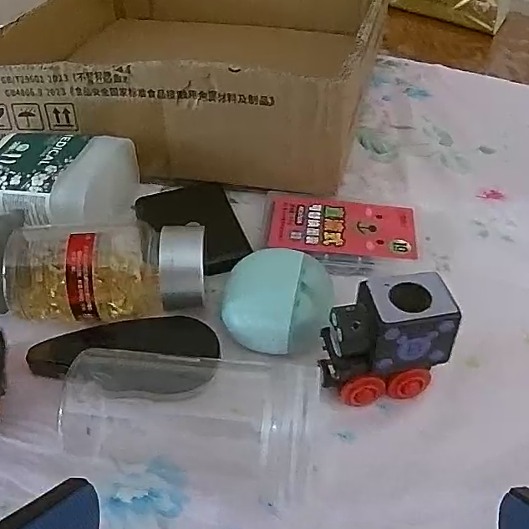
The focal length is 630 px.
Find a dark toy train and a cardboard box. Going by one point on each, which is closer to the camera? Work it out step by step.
Dark toy train: at (384, 342), depth: about 23.5 cm
Cardboard box: at (231, 70), depth: about 28.9 cm
Compare the depths: 23.5 < 28.9
Answer: dark toy train
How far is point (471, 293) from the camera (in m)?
0.31
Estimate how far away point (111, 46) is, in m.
0.46
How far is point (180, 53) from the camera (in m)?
0.46
